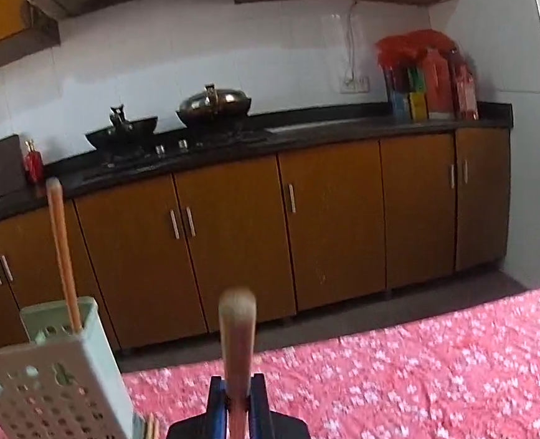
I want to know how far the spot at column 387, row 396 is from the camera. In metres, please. 0.338 metres.
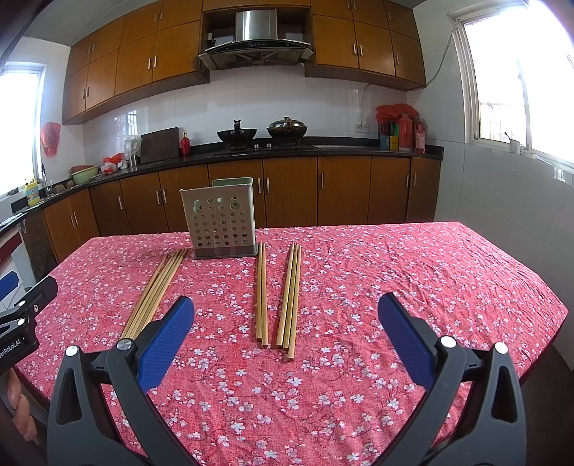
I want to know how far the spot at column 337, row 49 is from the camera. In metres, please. 1.310 metres.
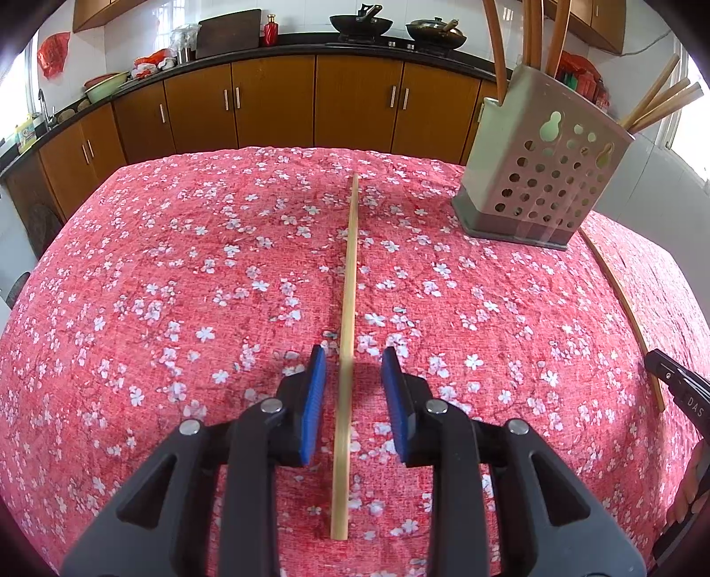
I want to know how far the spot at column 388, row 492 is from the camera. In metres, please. 0.092 metres.
